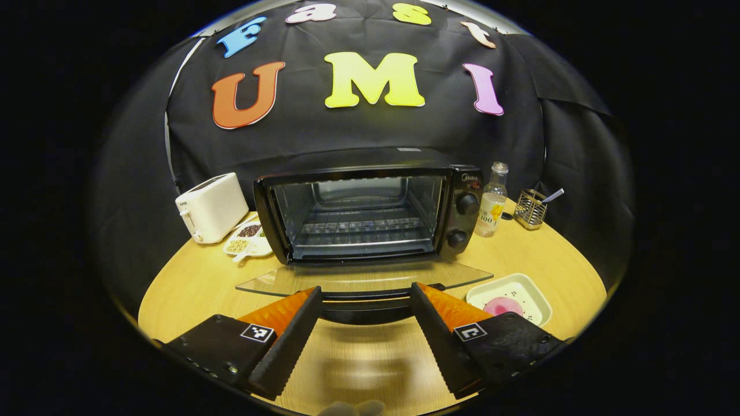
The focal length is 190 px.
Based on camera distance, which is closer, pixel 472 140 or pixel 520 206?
pixel 520 206

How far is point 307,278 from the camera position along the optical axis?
28.7 centimetres

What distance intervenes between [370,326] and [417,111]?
2.159 ft

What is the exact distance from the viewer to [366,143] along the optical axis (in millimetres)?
544

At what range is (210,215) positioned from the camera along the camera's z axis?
0.323 m

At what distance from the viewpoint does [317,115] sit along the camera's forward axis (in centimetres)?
49.2

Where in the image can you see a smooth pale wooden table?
[358,364]

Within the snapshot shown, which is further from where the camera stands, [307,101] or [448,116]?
[448,116]

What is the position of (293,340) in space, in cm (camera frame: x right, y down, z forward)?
(-4.2, 8.1, 7.3)

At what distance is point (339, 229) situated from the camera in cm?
34.4

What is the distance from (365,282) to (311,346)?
0.147 meters

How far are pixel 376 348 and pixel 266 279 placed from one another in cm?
23.0

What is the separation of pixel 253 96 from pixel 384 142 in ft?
1.647

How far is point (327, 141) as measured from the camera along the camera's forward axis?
1.732ft

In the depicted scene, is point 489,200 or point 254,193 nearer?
point 254,193

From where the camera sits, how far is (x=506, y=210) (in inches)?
18.29

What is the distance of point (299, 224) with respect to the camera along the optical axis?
329 mm

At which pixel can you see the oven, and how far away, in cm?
(370,214), 41.3 cm

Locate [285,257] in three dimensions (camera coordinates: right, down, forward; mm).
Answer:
(-140, 87, 281)
